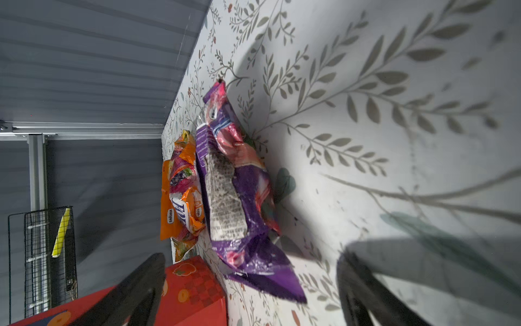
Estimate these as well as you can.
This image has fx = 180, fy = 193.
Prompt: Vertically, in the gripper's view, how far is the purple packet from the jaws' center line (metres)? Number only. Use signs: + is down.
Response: -0.018

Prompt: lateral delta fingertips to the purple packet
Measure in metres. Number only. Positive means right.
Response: -0.007

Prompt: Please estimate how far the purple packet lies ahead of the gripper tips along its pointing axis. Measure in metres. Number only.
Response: 0.031

